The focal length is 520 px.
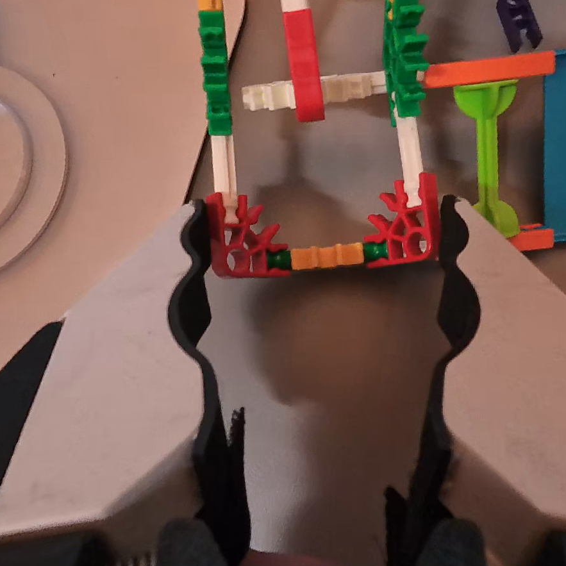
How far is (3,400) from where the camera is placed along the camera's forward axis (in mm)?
80

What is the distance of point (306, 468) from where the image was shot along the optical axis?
6.60 inches

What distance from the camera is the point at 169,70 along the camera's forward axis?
194 millimetres

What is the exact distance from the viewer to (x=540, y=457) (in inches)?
2.61

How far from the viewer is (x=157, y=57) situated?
19.5 cm

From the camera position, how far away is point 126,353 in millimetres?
87

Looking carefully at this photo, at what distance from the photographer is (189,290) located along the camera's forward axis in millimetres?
102

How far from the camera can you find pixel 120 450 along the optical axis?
72 millimetres

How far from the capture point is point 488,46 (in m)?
0.180
